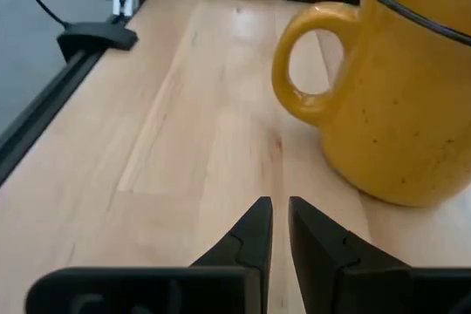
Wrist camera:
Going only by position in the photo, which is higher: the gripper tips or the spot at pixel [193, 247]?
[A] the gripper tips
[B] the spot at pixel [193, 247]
[A]
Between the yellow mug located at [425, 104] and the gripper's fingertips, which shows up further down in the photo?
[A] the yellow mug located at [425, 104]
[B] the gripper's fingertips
[B]
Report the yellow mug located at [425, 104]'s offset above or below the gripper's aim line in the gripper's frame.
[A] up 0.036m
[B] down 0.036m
[A]
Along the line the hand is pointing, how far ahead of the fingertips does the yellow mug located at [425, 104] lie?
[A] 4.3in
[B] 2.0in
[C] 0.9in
[C]
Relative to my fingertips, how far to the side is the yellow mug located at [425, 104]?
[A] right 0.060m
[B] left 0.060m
[A]
